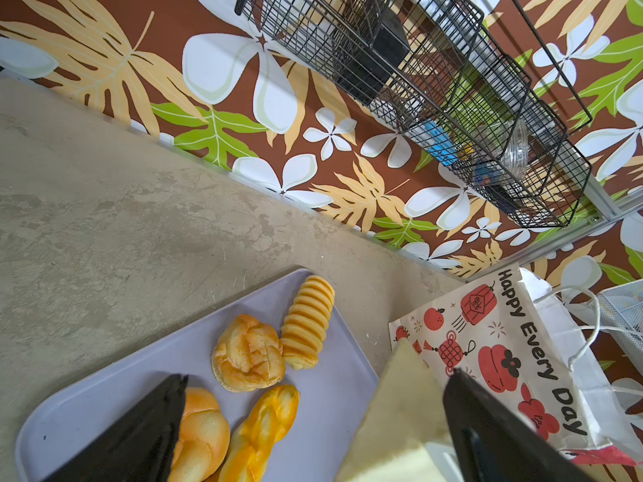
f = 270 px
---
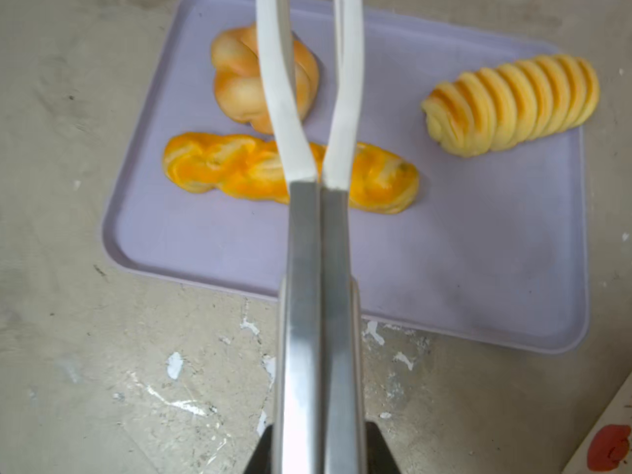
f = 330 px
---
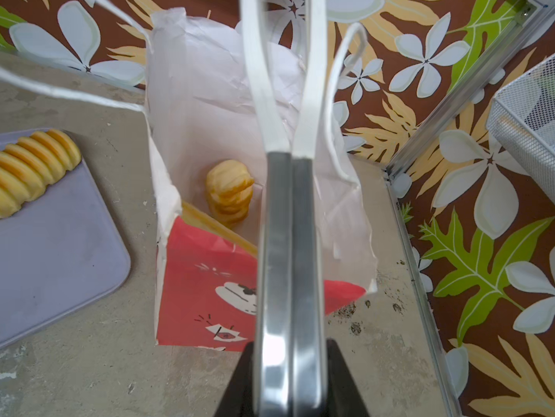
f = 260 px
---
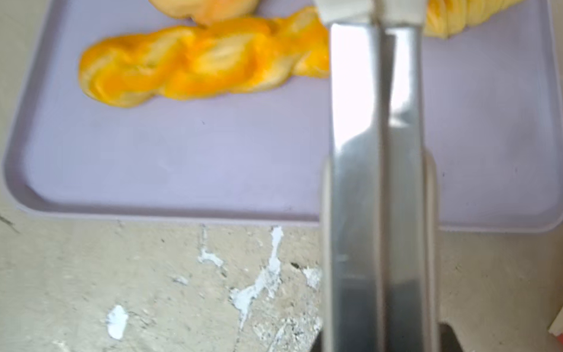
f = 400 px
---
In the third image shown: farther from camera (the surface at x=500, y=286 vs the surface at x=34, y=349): the surface at x=500, y=286
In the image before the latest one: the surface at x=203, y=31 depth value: 21 cm
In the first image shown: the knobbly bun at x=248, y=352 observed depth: 32 cm
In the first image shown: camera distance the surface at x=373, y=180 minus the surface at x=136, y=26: 22 cm
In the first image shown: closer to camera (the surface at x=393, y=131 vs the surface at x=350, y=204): the surface at x=393, y=131
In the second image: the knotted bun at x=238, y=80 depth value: 27 cm
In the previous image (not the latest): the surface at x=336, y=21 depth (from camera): 45 cm
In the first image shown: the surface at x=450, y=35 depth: 36 cm
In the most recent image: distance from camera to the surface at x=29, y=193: 30 cm
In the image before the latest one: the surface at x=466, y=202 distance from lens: 49 cm
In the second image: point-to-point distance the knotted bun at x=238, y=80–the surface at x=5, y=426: 29 cm
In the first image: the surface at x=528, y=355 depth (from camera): 35 cm
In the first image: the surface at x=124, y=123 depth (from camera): 46 cm
